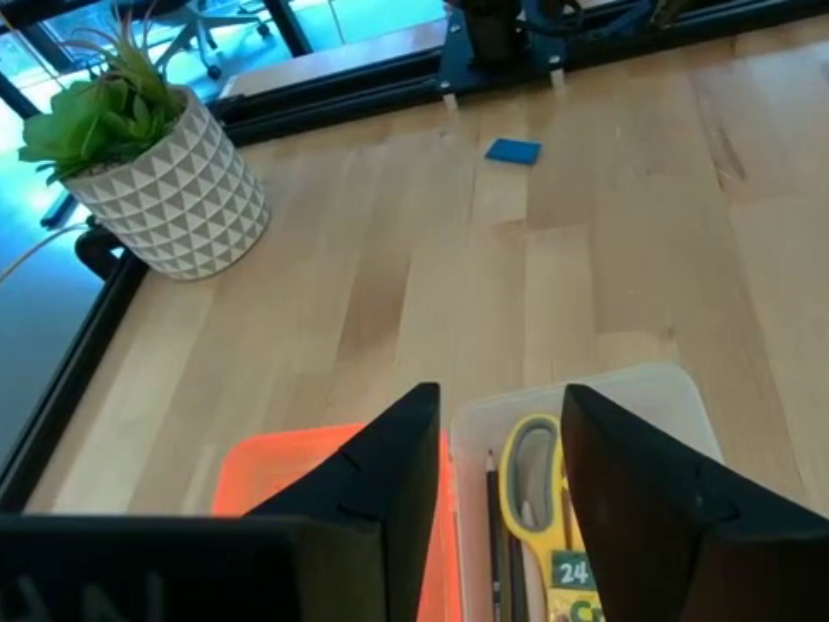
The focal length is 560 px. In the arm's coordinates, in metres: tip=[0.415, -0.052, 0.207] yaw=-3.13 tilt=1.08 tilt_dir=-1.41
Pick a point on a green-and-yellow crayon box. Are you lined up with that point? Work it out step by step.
Green-and-yellow crayon box: at (572, 586)
Going straight down, the gripper lands: below the picture
Error right in the picture ≈ -0.005 m
Error up in the picture ≈ 0.012 m
Picture right, in the arm's axes = (cos(yaw), sin(yaw)) = (cos(-3.13), sin(-3.13)) = (-1.000, -0.012)
Picture up, in the arm's axes = (-sin(yaw), cos(yaw)) = (0.012, -1.000)
Move = error right × picture right + error up × picture up = -0.005 × (-1.000, -0.012) + 0.012 × (0.012, -1.000) = (0.005, -0.012) m
New position = tip + move = (0.415, -0.052) + (0.005, -0.012) = (0.420, -0.064) m
Length of the move = √(0.005² + (-0.012)²) = 0.013 m
Lined up (within 0.02 m)? 0.013 < 0.02, so yes
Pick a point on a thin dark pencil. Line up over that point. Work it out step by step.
Thin dark pencil: at (494, 519)
Going straight down, the gripper lands: below the picture
Error right in the picture ≈ -0.043 m
Error up in the picture ≈ 0.057 m
Picture right, in the arm's axes = (cos(yaw), sin(yaw)) = (cos(-3.13), sin(-3.13)) = (-1.000, -0.012)
Picture up, in the arm's axes = (-sin(yaw), cos(yaw)) = (0.012, -1.000)
Move = error right × picture right + error up × picture up = -0.043 × (-1.000, -0.012) + 0.057 × (0.012, -1.000) = (0.044, -0.056) m
New position = tip + move = (0.415, -0.052) + (0.044, -0.056) = (0.459, -0.108) m
Length of the move = √(0.044² + (-0.056)²) = 0.071 m
Already lined up (within 0.02 m)? 0.071 ≥ 0.02, so no
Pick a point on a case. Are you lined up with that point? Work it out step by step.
Case: at (664, 394)
Going straight down, the gripper lands: below the picture
Error right in the picture ≈ 0.056 m
Error up in the picture ≈ 0.109 m
Picture right, in the arm's axes = (cos(yaw), sin(yaw)) = (cos(-3.13), sin(-3.13)) = (-1.000, -0.012)
Picture up, in the arm's axes = (-sin(yaw), cos(yaw)) = (0.012, -1.000)
Move = error right × picture right + error up × picture up = 0.056 × (-1.000, -0.012) + 0.109 × (0.012, -1.000) = (-0.055, -0.110) m
New position = tip + move = (0.415, -0.052) + (-0.055, -0.110) = (0.360, -0.162) m
Length of the move = √((-0.055)² + (-0.110)²) = 0.123 m
Lined up (within 0.02 m)? 0.123 ≥ 0.02, so no
